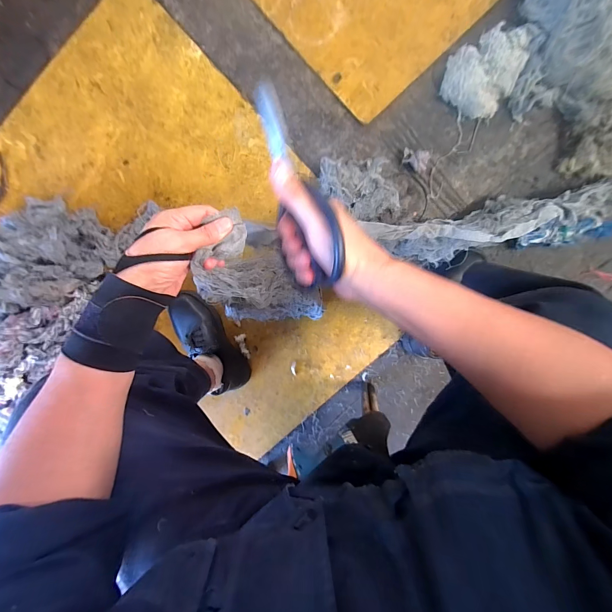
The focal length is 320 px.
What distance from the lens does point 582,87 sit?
24.90 inches

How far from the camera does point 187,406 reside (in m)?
0.44

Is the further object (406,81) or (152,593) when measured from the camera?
(406,81)

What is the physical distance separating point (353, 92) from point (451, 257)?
1.360ft

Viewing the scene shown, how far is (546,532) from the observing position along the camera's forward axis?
0.18m

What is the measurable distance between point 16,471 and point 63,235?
59.5cm

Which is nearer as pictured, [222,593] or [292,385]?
[222,593]

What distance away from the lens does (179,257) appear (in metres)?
0.30

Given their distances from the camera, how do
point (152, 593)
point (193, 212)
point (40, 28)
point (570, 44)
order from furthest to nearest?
point (40, 28) > point (570, 44) > point (193, 212) > point (152, 593)

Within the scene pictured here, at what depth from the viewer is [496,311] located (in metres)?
0.24

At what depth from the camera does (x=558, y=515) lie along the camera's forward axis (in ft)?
0.62

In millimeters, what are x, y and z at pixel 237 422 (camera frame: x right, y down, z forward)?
(-174, 296, 808)

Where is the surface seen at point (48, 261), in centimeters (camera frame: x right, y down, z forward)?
(-55.5, -9.6, 68.6)

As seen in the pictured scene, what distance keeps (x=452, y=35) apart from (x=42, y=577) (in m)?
1.00

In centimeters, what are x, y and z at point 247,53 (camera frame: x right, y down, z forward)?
(-13.0, -55.8, 70.5)

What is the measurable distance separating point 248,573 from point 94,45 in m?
1.01

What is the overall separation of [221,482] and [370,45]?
2.828 ft

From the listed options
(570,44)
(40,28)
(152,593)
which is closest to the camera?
(152,593)

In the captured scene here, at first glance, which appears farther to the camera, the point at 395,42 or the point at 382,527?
the point at 395,42

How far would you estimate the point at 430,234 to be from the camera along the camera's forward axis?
1.983 ft

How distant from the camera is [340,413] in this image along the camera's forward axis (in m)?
0.78

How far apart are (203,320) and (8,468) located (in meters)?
0.50

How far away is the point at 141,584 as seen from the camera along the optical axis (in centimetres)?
21.6
